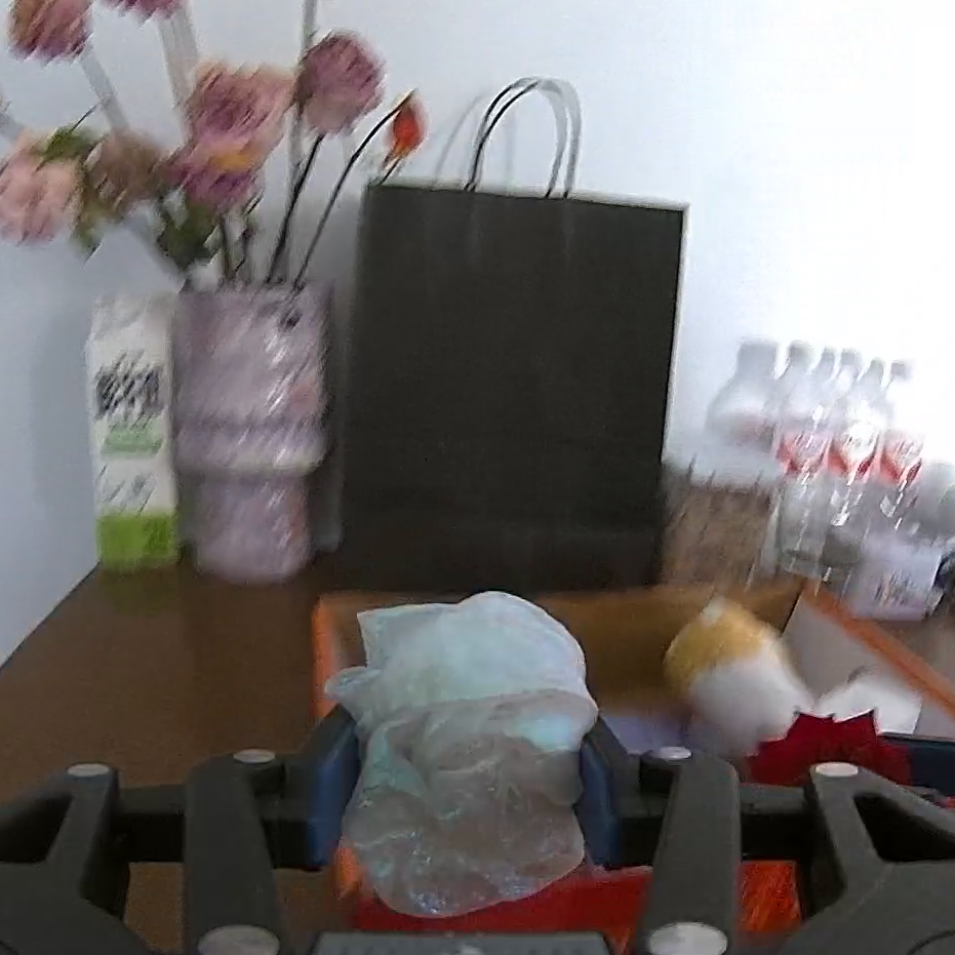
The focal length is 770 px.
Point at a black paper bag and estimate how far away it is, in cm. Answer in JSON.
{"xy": [509, 372], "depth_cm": 58.4}
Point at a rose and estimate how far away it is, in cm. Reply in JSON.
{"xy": [337, 85], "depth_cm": 44.0}
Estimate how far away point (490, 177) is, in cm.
63.2
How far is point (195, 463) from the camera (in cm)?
58.8
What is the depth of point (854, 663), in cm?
43.3
